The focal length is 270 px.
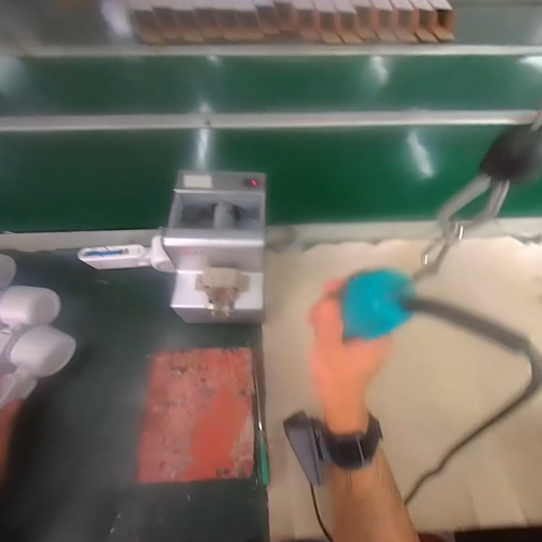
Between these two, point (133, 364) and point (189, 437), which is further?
point (133, 364)

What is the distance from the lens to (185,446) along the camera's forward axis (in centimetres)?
32.0

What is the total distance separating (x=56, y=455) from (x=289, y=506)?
30.8cm

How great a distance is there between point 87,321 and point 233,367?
0.237 metres

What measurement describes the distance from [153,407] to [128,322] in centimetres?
16.9

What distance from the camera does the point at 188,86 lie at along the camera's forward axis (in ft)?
3.429

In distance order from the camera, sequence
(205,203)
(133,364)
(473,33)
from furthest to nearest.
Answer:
1. (473,33)
2. (133,364)
3. (205,203)

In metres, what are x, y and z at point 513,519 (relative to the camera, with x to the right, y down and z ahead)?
(0.281, 0.288, 0.318)

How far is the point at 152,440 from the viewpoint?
320 mm

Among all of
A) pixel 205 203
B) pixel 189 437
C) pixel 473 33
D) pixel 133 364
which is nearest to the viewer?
pixel 189 437

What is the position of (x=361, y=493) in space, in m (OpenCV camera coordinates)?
(0.089, 0.219, 0.270)

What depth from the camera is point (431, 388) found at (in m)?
0.348

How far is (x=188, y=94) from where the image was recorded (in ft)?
3.467

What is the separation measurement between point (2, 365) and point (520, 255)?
0.805 metres

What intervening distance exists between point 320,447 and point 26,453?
363 millimetres

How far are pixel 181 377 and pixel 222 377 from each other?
0.169 ft

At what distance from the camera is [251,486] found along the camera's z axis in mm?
332

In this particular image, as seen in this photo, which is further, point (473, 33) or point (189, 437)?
point (473, 33)

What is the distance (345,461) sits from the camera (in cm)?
27.5

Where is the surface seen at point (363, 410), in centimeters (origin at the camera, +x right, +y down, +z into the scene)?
(9.4, 14.1, 27.7)

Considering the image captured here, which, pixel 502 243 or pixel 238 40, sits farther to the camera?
pixel 238 40

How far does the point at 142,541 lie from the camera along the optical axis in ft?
1.024

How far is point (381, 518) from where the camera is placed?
10.30 inches
